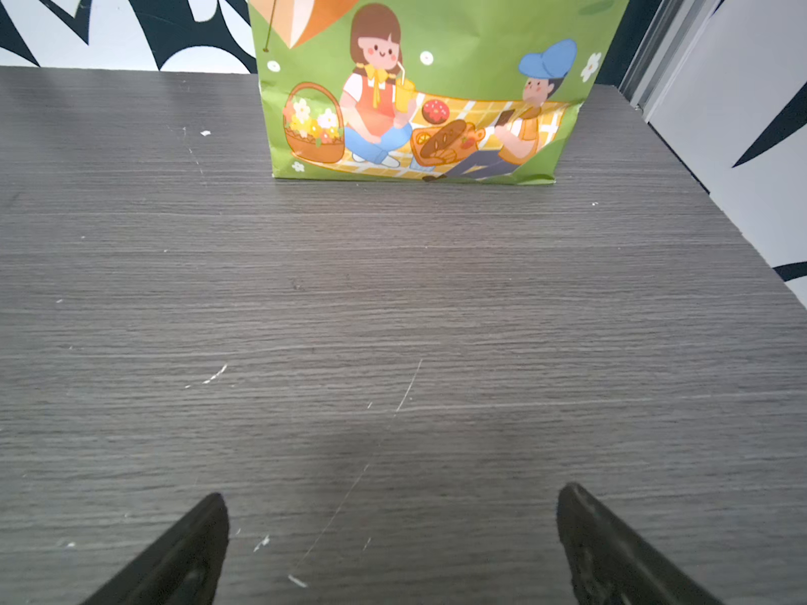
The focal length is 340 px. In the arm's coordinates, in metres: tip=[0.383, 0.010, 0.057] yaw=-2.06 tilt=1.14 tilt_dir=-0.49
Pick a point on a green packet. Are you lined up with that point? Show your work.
Green packet: at (404, 89)
Where the gripper would land if it went straight down: (390, 525)
Error right in the picture ~ 0.008 m
Error up in the picture ~ 0.198 m
Picture right, in the arm's axes = (cos(yaw), sin(yaw)) = (cos(-2.06), sin(-2.06)) = (-0.470, -0.883)
Picture up, in the arm's axes = (-sin(yaw), cos(yaw)) = (0.883, -0.470)
Move = error right * picture right + error up * picture up = 0.008 * (-0.470, -0.883) + 0.198 * (0.883, -0.470) = (0.171, -0.100) m
Goal = tip + move = (0.383, 0.010) + (0.171, -0.100) = (0.554, -0.090) m
Length of the move = sqrt(0.171**2 + (-0.100)**2) = 0.198 m
Lined up (within 0.02 m)? 0.198 >= 0.02, so no
